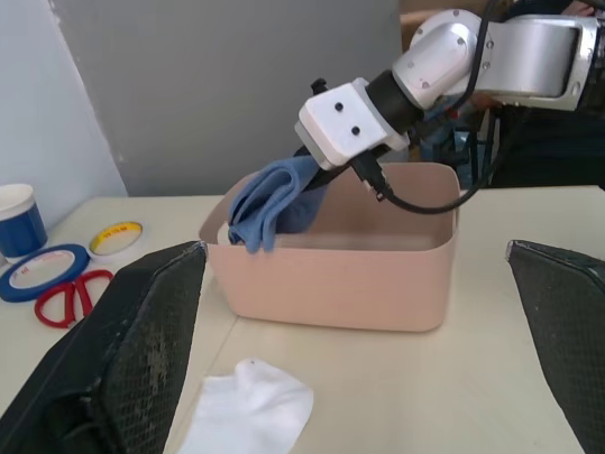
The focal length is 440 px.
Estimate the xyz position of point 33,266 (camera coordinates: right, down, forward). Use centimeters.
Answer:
(-36.2, 5.2, 60.8)

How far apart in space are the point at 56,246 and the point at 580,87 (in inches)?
25.88

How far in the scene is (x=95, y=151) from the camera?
2.693 ft

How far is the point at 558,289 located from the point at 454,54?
0.777 feet

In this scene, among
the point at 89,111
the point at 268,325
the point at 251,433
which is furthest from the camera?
the point at 89,111

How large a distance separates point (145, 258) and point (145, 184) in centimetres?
85.1

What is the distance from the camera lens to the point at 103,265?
599 mm

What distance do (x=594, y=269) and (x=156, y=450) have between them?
7.8 centimetres

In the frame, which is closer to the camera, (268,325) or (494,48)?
(494,48)

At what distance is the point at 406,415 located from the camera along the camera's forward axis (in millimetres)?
330

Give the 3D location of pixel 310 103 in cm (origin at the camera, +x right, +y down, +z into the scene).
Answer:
(0.5, -8.1, 28.8)

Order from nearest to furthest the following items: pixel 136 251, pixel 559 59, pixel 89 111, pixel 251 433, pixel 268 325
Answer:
pixel 559 59 → pixel 251 433 → pixel 268 325 → pixel 136 251 → pixel 89 111

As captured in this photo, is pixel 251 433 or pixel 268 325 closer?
pixel 251 433

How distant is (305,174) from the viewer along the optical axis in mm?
341

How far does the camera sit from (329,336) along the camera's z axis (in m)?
0.404

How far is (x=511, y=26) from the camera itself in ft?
0.879

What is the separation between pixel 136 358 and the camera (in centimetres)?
6.5

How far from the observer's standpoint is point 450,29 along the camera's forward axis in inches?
10.88

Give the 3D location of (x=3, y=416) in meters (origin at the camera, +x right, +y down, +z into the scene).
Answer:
(-0.037, 0.024, 0.057)

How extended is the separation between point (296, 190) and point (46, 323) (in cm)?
34.6

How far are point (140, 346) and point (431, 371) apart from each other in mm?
330

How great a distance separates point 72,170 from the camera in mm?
771
